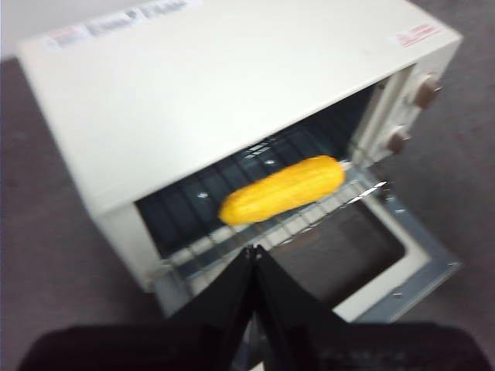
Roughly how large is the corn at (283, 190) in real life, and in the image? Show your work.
Physical size ≈ 13.6 cm
Endpoints: (220, 218), (341, 166)
Size in pixels = sqrt((341 - 220)^2 + (218 - 166)^2) = 132 px
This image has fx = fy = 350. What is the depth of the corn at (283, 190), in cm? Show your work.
Distance from the camera = focal length * physical size / size in pixels = 350 * 13.6 / 132 = 36.1 cm
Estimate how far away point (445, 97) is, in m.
0.589
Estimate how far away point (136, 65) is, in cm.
30.5
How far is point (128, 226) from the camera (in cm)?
26.5
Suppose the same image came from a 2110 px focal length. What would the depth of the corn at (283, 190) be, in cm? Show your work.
Distance from the camera = focal length * physical size / size in pixels = 2110 * 13.6 / 132 = 217.4 cm
